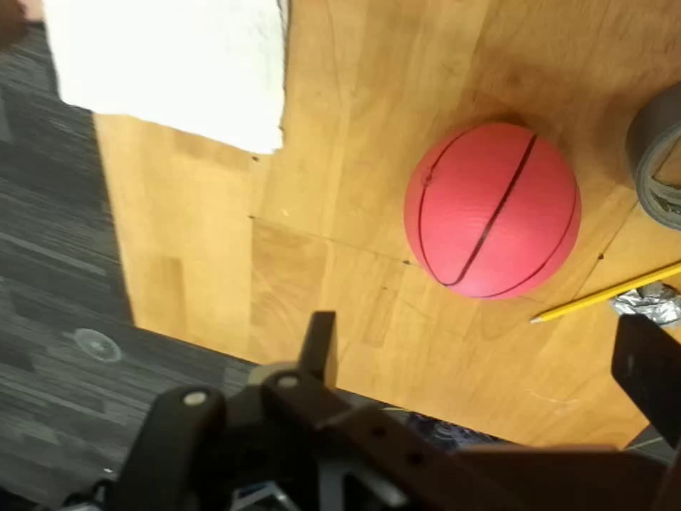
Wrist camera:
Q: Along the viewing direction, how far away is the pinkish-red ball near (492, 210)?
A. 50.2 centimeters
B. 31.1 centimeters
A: B
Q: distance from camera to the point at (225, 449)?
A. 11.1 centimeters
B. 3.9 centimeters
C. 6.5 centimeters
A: A
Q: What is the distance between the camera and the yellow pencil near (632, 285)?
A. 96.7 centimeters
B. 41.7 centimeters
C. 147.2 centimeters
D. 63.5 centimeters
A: B
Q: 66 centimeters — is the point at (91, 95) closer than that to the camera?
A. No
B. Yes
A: B
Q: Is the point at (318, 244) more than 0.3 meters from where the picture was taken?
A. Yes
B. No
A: A
